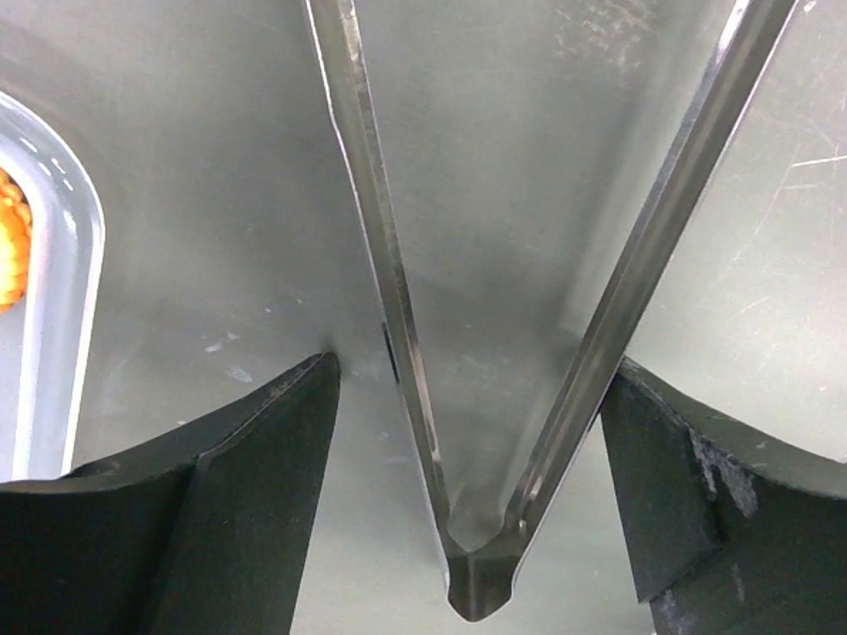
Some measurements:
how much distance between gripper fingers and the orange flower-shaped cookie
a: 7 centimetres b: 11 centimetres
b

